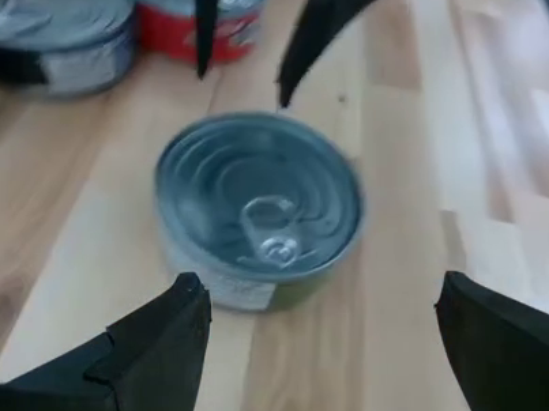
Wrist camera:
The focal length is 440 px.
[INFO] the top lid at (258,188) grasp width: 0.082 m.
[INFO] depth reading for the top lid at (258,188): 0.181 m.
